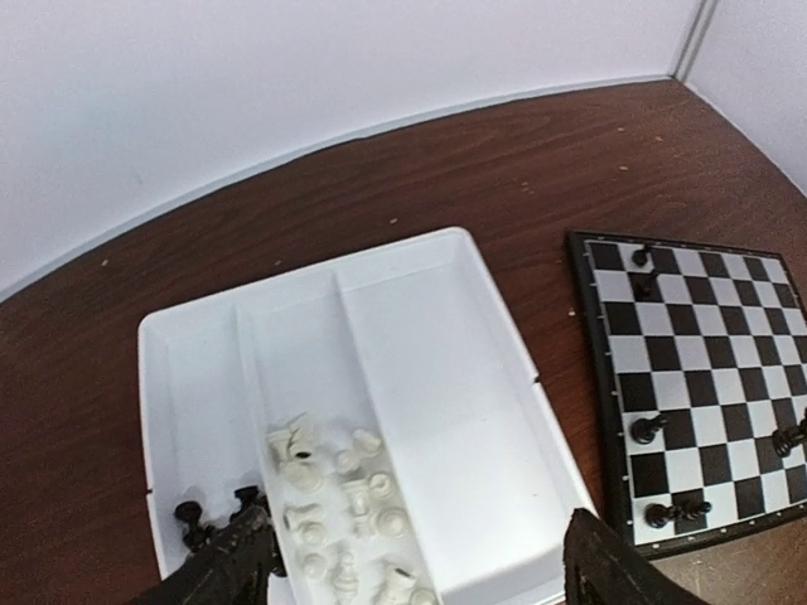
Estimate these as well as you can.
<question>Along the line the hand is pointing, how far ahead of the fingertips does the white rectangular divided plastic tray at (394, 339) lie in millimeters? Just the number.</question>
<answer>221</answer>
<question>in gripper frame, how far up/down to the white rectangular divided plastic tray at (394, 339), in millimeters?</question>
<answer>63 down</answer>
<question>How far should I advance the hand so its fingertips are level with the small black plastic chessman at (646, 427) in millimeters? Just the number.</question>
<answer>144</answer>
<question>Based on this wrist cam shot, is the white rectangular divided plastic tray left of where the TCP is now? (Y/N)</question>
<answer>Y.</answer>
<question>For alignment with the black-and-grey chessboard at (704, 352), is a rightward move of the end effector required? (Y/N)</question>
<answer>Y.</answer>
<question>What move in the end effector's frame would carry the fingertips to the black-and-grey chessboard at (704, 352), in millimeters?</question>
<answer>240 right; 66 down; 200 forward</answer>
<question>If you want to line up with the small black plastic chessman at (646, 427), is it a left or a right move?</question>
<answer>right</answer>
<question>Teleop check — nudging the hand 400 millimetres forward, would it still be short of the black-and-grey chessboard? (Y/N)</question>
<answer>N.</answer>
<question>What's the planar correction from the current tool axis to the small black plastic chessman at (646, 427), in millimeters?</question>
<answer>160 right; 94 down</answer>
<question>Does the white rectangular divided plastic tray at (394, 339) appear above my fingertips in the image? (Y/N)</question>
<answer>Y.</answer>
